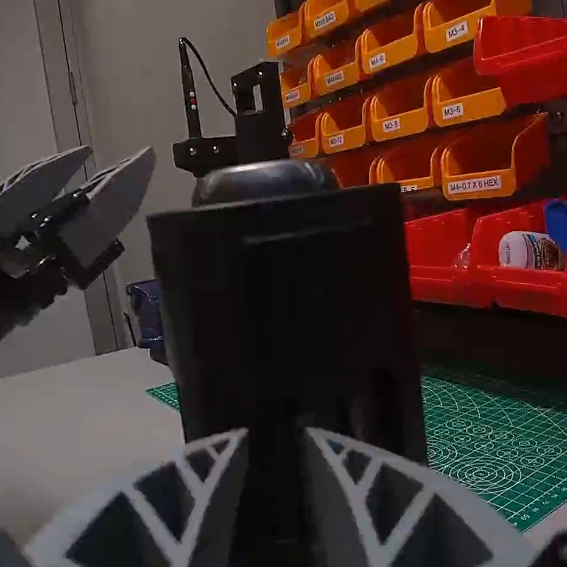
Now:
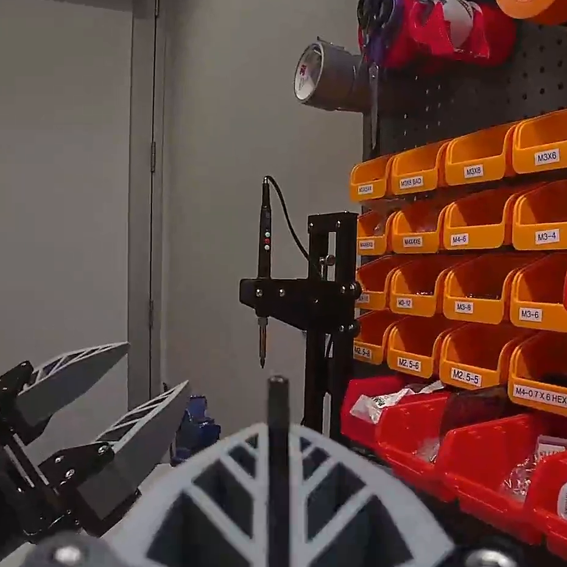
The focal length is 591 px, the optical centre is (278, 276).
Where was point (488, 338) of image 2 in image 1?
[418, 149]
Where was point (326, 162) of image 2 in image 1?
[244, 46]
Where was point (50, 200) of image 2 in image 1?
out of view
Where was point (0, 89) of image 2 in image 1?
out of view
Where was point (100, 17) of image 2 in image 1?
out of view
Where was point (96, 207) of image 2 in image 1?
[23, 149]
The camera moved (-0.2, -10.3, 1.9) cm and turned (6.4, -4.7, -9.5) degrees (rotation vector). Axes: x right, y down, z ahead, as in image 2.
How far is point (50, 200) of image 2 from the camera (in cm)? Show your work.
In image 1: out of view, so can't triangulate
Depth by eye ≈ 222.3 cm
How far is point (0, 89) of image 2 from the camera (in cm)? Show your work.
In image 1: out of view, so can't triangulate
Depth by eye ≈ 213.5 cm
